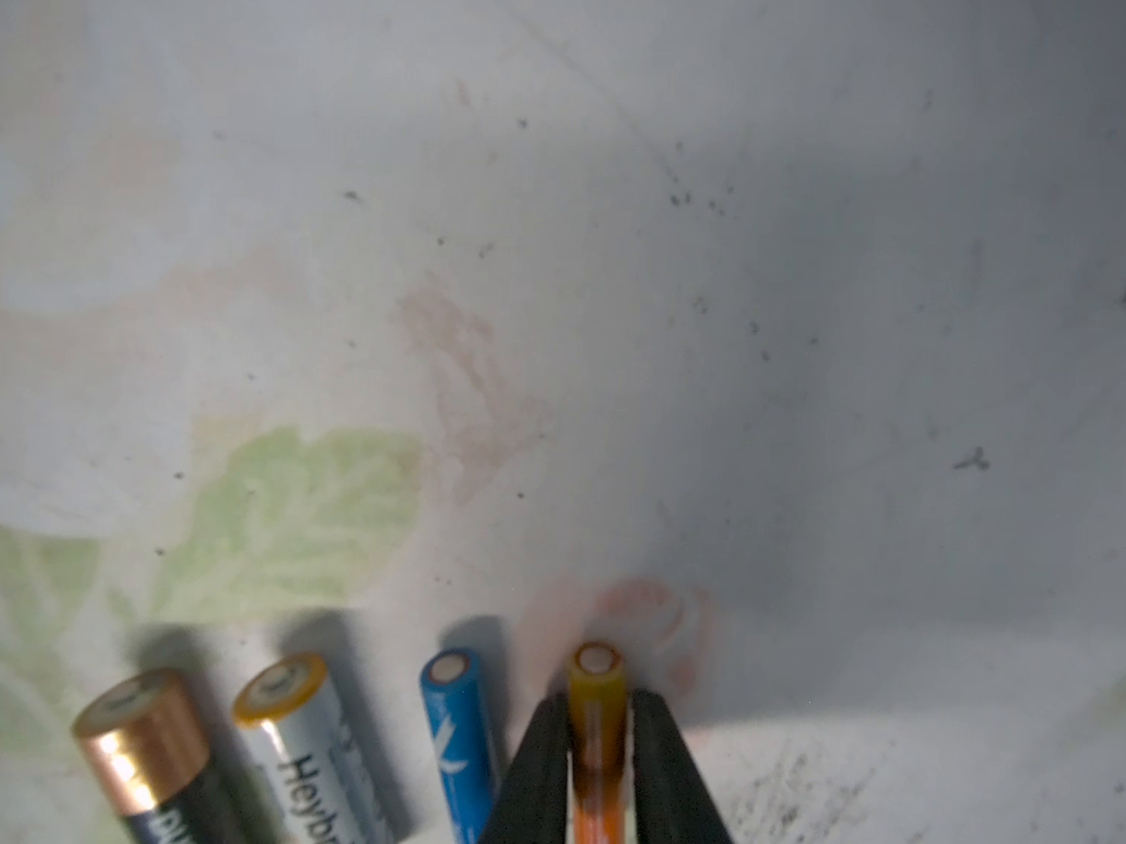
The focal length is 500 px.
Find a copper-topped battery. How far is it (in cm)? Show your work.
Location: (136, 731)
Opposite edges: (116, 685), (177, 793)
Apparent span = √((177 - 116)² + (793 - 685)²) = 124 px
Real span ≈ 2.0 cm
Distance from the camera = focal length × real span / apparent span = 500 × 2.0 / 124 = 8.1 cm
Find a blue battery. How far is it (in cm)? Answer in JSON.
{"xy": [451, 679], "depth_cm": 8.5}
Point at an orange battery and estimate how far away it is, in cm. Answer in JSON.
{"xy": [598, 666], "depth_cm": 8.6}
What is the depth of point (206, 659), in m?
0.089
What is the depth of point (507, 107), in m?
0.067
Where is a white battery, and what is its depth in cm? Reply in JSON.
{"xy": [289, 716], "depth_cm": 7.9}
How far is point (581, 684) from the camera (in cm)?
8.4
